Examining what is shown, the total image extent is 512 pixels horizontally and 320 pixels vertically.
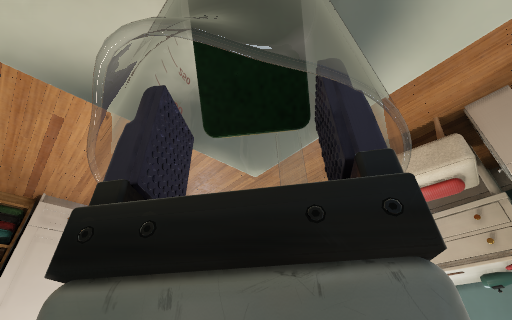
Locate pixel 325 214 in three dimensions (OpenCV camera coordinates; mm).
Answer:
(17, 13, 62)

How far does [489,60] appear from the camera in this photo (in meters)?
1.234

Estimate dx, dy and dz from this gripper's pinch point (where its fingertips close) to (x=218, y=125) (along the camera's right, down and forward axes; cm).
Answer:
(-1.8, 0.7, 2.8)

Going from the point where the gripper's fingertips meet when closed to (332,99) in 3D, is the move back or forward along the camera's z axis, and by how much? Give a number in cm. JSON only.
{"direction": "back", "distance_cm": 3.4}

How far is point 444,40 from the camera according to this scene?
21.1 centimetres

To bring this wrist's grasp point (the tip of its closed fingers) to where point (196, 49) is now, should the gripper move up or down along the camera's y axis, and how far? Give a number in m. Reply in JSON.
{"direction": "up", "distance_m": 0.038}

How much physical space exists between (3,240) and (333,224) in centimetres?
290.0

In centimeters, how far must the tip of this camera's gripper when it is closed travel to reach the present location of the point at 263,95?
2.7

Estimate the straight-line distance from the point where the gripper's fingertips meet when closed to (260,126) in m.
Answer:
0.028

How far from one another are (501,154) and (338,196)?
5.495 feet

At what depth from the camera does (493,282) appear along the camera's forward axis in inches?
60.30

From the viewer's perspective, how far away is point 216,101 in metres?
0.155

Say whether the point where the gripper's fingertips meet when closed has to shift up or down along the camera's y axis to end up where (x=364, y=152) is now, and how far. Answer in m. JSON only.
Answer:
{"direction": "down", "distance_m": 0.025}

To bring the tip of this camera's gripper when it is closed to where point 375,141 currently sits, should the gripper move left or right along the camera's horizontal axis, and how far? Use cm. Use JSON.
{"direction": "right", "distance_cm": 4.1}

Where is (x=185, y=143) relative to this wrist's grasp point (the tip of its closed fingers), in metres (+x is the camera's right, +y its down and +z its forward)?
(-0.031, 0.019, 0.005)

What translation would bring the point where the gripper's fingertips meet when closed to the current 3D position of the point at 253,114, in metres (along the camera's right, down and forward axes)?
(0.003, 0.000, 0.025)

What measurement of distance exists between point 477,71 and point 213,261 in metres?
1.706

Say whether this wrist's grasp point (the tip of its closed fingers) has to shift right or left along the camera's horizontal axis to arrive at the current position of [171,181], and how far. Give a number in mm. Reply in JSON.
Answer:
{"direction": "left", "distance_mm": 32}

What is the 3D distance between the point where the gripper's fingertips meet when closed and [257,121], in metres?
0.026

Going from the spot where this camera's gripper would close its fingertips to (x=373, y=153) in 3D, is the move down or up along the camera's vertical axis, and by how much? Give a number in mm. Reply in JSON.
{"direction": "down", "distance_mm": 25}
